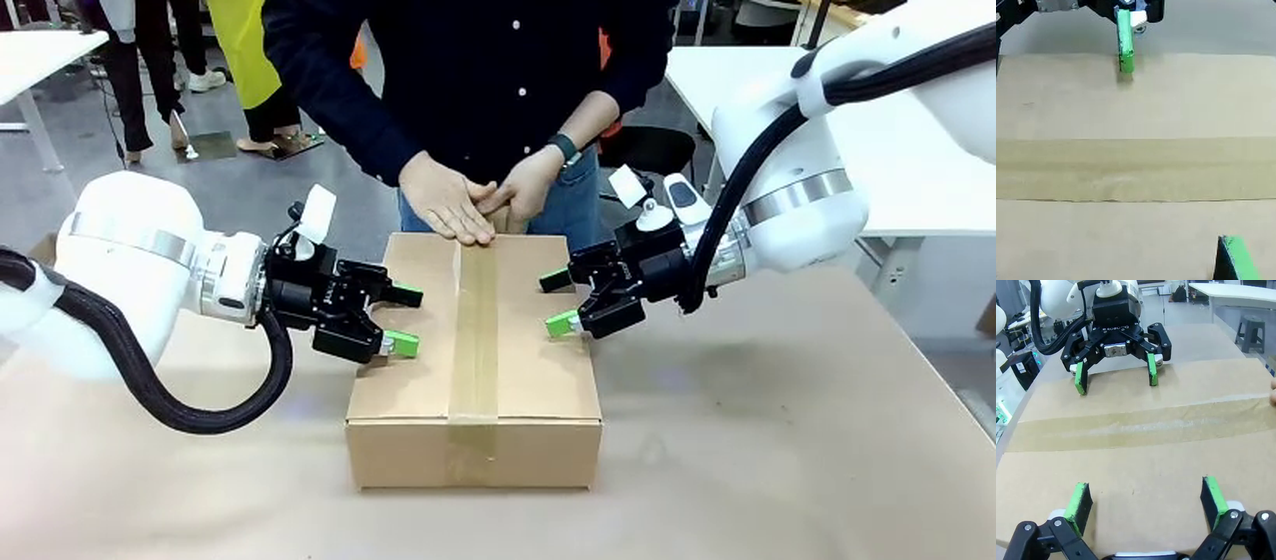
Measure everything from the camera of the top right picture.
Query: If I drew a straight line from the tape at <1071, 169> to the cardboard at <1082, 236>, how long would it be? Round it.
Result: 2 inches.
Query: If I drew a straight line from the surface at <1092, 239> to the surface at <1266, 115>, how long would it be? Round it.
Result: 5 inches.
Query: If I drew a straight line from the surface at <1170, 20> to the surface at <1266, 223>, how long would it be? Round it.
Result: 18 inches.
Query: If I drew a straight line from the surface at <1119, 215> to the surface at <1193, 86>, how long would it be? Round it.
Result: 5 inches.
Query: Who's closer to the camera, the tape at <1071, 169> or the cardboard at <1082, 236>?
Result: The cardboard.
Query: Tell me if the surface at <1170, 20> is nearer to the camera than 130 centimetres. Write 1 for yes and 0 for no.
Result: 1
